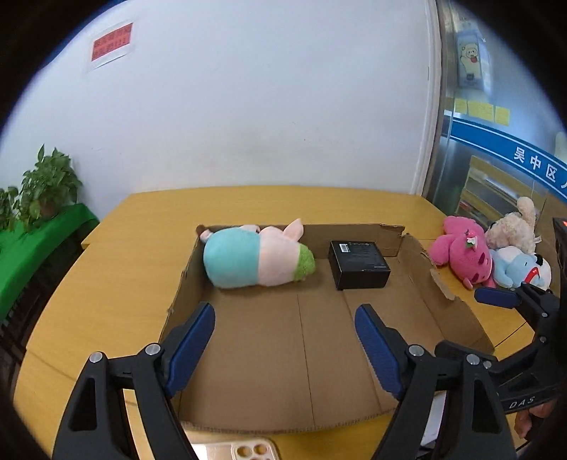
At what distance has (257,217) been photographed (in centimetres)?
61.0

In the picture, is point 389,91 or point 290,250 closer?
point 290,250

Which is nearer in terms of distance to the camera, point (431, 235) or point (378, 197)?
point (431, 235)

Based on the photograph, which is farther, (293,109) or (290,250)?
(293,109)

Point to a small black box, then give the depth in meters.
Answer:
(358, 265), 0.376 meters

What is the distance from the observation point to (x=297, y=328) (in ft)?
1.04

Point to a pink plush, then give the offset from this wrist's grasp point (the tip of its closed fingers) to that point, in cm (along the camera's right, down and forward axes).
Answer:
(461,255), offset (42.3, -0.9, 26.6)

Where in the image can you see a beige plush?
[514,230]

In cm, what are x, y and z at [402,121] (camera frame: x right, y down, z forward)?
(49.6, -52.5, 71.7)

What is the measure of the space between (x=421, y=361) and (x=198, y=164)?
86.7 cm

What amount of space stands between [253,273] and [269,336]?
101 mm

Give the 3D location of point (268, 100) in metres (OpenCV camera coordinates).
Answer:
(-0.060, -0.515, 0.651)

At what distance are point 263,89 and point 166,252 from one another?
2.056 ft

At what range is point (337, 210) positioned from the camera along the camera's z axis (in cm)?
67.8

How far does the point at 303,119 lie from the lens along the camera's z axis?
70.5cm

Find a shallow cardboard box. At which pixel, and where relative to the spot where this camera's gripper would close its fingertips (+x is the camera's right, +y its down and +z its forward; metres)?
[408, 304], offset (0.235, 0.080, 0.226)

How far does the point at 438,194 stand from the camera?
2.842 feet

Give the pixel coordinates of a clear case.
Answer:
(245,451)

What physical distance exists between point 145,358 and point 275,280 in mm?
299

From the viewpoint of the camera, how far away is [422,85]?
612mm

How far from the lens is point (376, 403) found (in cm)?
21.1

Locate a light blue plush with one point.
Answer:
[521, 269]

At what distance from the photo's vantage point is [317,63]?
1.895 ft
